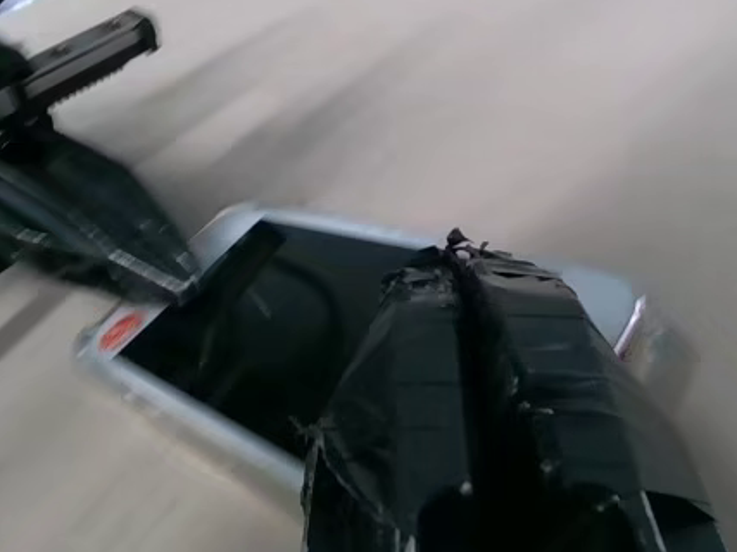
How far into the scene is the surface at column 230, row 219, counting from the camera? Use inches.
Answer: 6.6 inches
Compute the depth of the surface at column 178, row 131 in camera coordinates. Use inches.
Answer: 9.0 inches
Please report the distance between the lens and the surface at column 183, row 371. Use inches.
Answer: 5.3 inches
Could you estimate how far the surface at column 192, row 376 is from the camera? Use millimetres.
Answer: 134 millimetres
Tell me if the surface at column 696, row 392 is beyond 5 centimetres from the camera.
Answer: Yes
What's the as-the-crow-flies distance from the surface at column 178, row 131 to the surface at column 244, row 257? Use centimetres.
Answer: 9.5 centimetres
